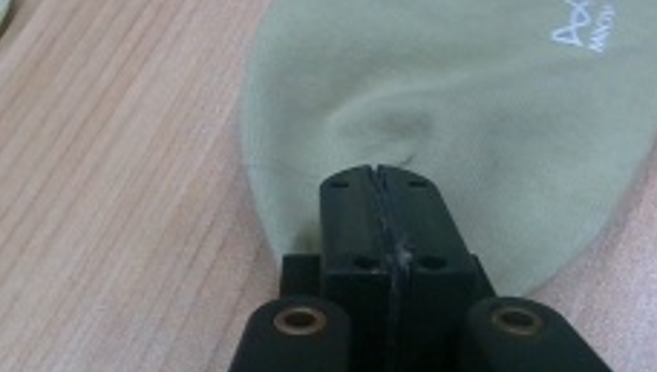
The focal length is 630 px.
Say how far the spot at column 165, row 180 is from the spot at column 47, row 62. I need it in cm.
4.7 cm
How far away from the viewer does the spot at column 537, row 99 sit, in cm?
10.4 cm
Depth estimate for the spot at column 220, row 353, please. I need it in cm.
11.1 cm
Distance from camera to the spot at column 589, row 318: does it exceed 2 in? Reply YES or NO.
YES
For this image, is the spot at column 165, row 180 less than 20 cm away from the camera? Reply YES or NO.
YES
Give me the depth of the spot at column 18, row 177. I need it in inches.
5.2 in
